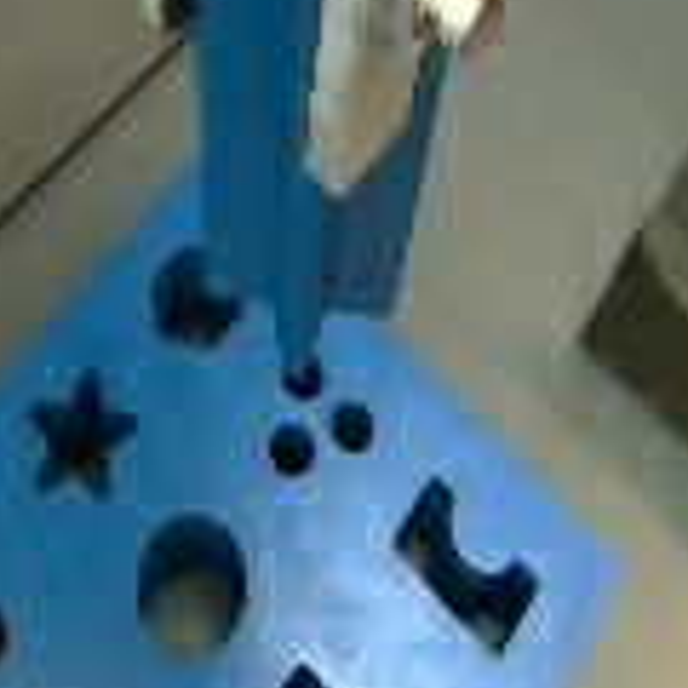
The direct distance between the blue block @ (215, 599) and the surface at (31, 312) works out to 5.8 inches.
Of the blue block @ (215, 599) and the surface at (450, 203), nearest the camera position is the blue block @ (215, 599).
The estimated distance from the surface at (398, 478) to the surface at (450, 203) is 6.2 inches.
In this photo, of the surface at (31, 312) and the surface at (473, 650), the more distant one is the surface at (31, 312).
A straight line from the surface at (278, 467) to the surface at (473, 650) would be 3.9 inches long.
The surface at (163, 306) appears at a camera distance of 16.6 inches.
